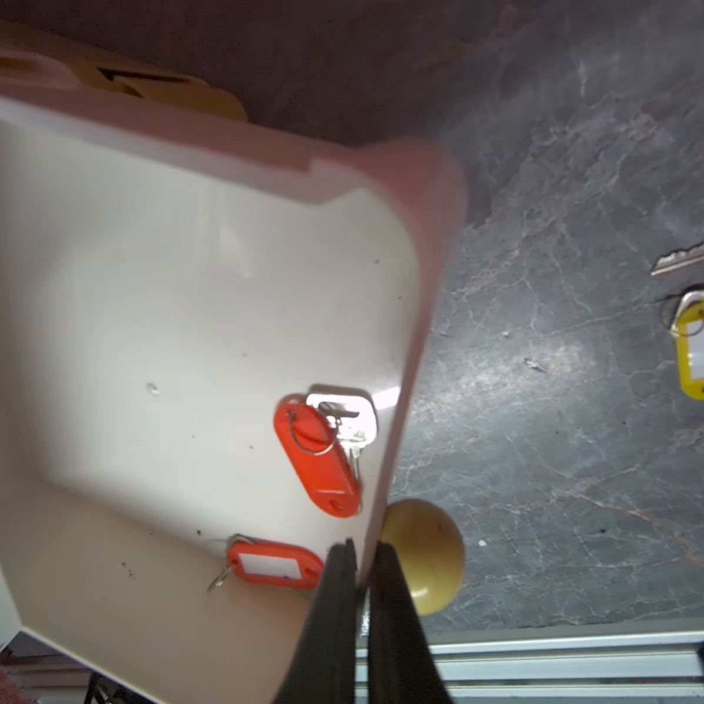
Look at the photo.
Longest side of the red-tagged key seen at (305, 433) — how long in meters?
0.047 m
